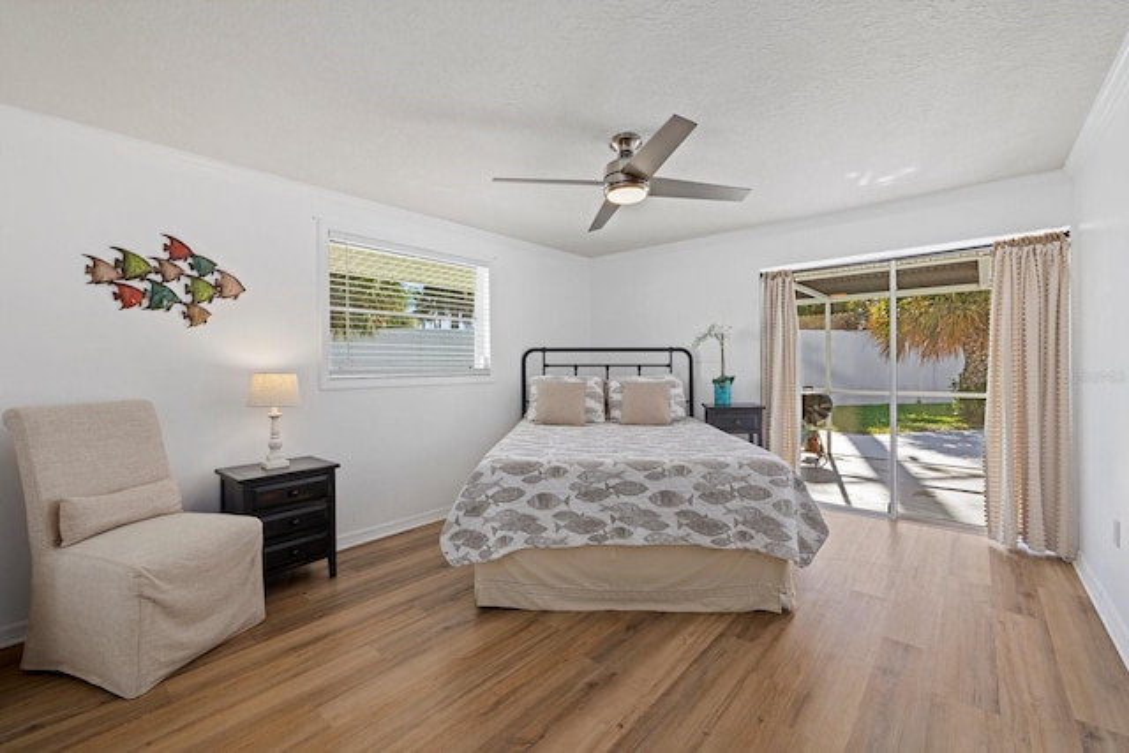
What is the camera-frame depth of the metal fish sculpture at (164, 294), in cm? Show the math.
Edge pixels: (145, 298), (179, 298)
True size across the view ≈ 18.5 cm
Size in pixels = 179 − 145 = 34 px
Focal length ≈ 500 px
Depth = focal length × true size ÷ size in pixels = 500 × 18.5 ÷ 34 = 272.1 cm
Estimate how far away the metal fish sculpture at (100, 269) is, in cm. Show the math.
Edge pixels: (85, 272), (119, 272)
True size across the view ≈ 17.2 cm
Size in pixels = 119 − 85 = 34 px
Depth = focal length × true size ÷ size in pixels = 500 × 17.2 ÷ 34 = 252.9 cm
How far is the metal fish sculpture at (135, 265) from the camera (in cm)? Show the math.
Edge pixels: (111, 248), (154, 269)
True size across the view ≈ 25.2 cm
Size in pixels = √((154 − 111)² + (269 − 248)²) = 48 px
Depth = focal length × true size ÷ size in pixels = 500 × 25.2 ÷ 48 = 262.5 cm
